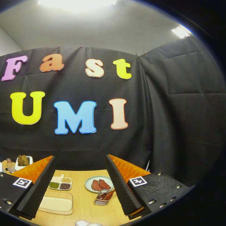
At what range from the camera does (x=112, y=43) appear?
125.0 centimetres

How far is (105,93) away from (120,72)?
35.2 cm

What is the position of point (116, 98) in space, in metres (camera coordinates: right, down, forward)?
(0.035, -0.146, 0.942)

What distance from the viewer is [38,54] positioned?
2.157ft

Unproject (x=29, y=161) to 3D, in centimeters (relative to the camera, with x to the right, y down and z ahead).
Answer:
(-51.6, 38.2, 42.1)

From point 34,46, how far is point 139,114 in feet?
7.679

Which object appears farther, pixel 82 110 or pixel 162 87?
pixel 162 87

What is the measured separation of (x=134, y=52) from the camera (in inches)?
49.03

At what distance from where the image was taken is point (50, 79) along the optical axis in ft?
2.282

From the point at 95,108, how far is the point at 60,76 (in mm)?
445

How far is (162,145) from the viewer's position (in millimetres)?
819

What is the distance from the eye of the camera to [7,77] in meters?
0.495

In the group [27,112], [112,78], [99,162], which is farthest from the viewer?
[112,78]

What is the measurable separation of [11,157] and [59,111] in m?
0.708

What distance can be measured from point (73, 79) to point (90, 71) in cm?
20.2

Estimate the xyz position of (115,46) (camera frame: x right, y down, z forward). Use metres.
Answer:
(0.138, -1.138, 1.232)

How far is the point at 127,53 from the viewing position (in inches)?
45.22

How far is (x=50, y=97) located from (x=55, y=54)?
1.765 feet

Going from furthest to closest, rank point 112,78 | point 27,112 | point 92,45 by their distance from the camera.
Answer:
point 92,45
point 112,78
point 27,112

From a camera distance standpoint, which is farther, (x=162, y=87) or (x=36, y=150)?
(x=162, y=87)

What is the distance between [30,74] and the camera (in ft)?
2.020

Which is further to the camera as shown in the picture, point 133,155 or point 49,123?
point 133,155

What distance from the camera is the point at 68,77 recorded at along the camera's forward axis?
2.520ft
